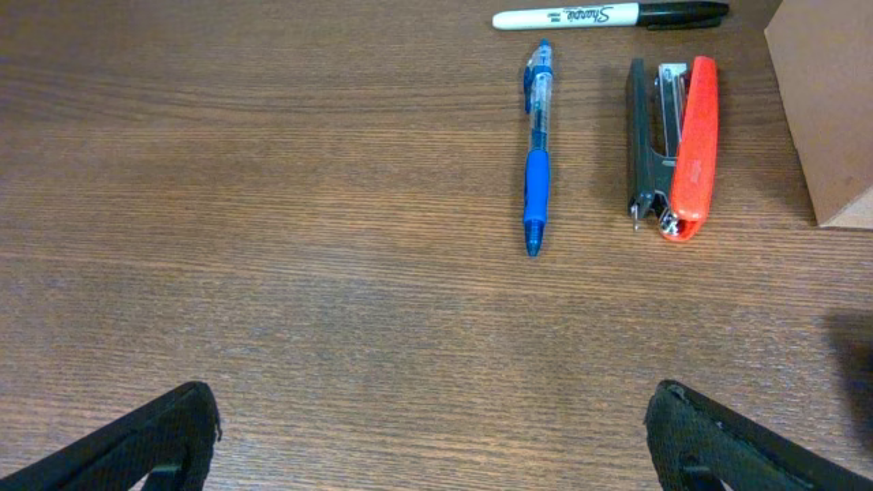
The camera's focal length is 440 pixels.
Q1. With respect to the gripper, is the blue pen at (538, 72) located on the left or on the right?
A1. To line up with the blue pen, the gripper must shift right.

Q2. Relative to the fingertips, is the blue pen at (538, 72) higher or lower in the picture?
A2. The blue pen at (538, 72) is higher in the picture.

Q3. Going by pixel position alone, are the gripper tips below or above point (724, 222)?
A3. In the photo, the gripper tips are below point (724, 222).

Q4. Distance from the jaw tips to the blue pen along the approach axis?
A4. Counting only the direction the gripper points, the blue pen is ahead of the jaw tips by 19.8 cm.

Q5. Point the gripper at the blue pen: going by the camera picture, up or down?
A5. To point straight at the blue pen, the robot's hand shifts in its camera picture up.

